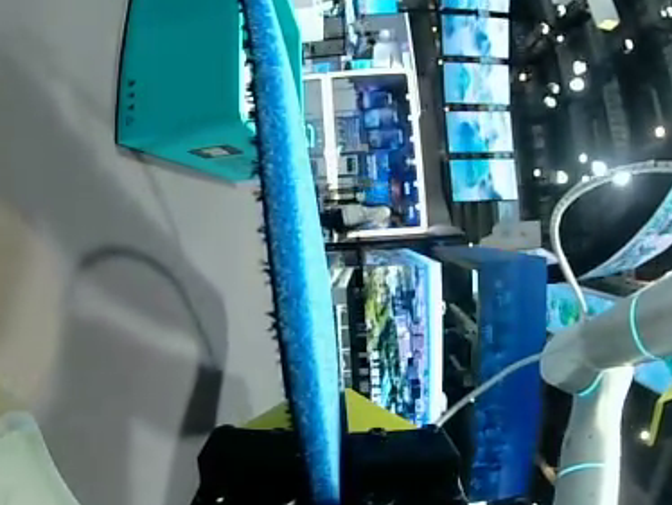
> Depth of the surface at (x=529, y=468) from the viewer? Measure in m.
2.332m.
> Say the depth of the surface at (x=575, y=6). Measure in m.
4.380m.
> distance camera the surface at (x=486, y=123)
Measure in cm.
640.7cm.
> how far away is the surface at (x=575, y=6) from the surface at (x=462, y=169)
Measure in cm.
377.6cm.
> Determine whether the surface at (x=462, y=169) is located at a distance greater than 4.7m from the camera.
Yep.
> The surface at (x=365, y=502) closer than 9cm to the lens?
Yep.
